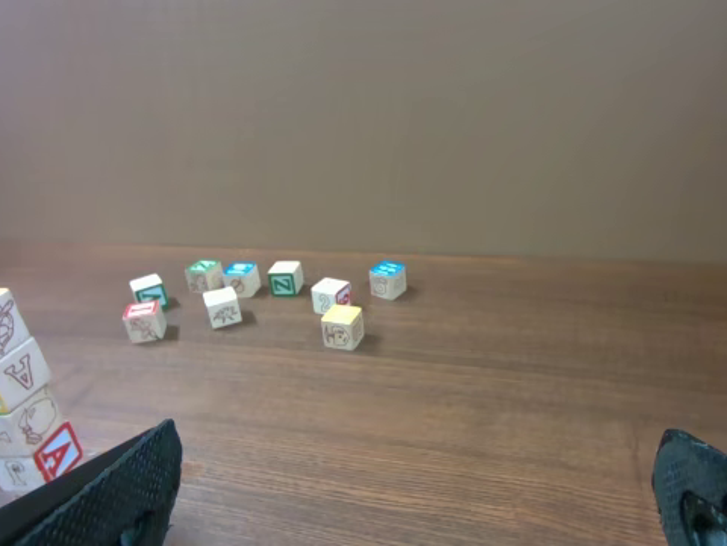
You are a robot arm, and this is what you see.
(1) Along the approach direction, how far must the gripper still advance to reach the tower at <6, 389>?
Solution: approx. 13.6 centimetres
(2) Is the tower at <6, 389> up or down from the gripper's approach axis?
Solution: down
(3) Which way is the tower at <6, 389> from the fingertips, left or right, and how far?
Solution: 21.9 centimetres to the left
